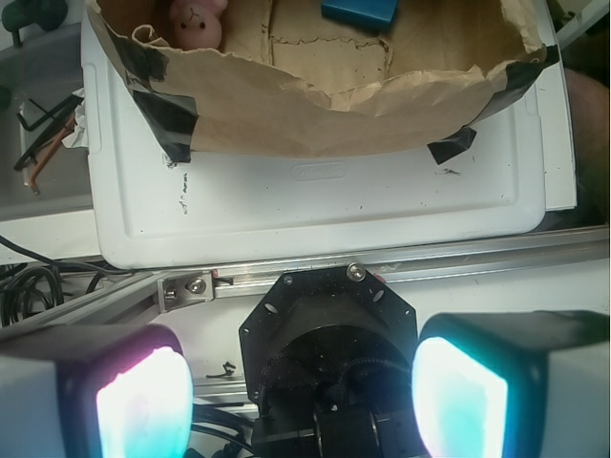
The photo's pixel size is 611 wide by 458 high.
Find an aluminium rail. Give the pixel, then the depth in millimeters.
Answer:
(458, 260), 288 millimeters

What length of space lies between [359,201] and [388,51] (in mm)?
140

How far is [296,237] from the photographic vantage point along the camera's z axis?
28.2 cm

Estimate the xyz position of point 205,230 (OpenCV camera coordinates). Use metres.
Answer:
(-0.076, -0.003, 0.284)

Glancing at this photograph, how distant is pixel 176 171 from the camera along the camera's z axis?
0.931 feet

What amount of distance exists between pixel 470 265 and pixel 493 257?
0.02 m

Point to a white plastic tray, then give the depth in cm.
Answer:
[315, 204], 28.2 cm

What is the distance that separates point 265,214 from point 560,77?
0.32 m

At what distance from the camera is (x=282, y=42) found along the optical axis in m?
0.28

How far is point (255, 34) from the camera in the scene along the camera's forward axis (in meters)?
0.27

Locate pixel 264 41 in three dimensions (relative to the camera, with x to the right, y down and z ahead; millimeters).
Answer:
(-22, -171, 273)

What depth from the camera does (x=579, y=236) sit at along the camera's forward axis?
283mm

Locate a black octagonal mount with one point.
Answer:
[329, 329]

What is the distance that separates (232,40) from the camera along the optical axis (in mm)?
270

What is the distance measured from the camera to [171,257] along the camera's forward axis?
284mm

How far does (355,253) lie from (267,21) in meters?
0.22

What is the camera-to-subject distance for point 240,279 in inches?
11.53

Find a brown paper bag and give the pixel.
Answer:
[315, 114]
